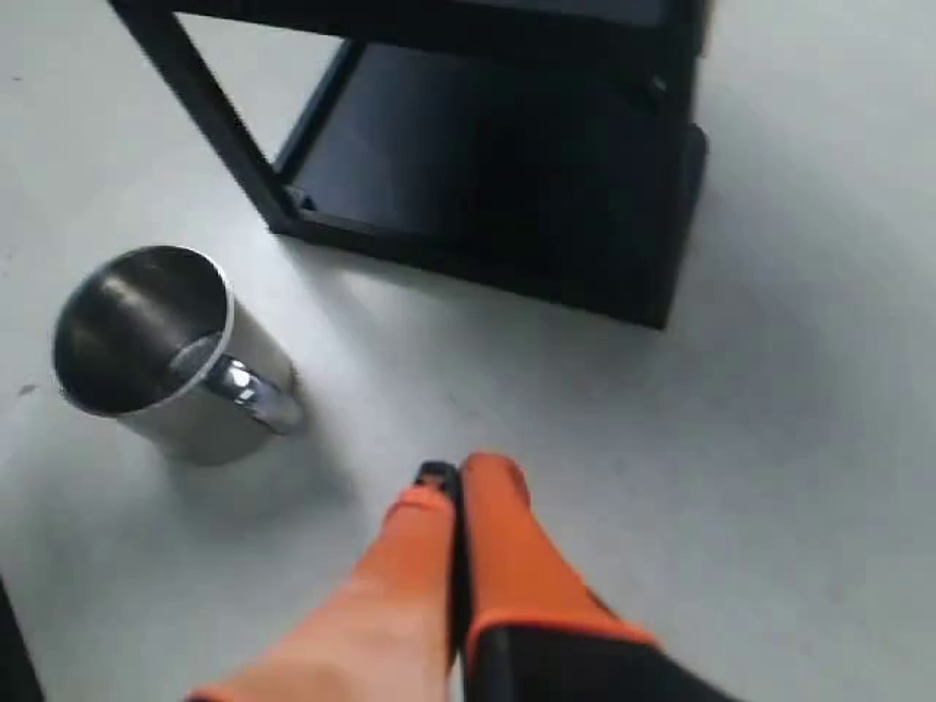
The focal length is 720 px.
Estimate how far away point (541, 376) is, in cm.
35.5
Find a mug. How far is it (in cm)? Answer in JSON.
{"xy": [154, 353], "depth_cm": 37.9}
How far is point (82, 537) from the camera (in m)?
0.355
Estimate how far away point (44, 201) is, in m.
0.475
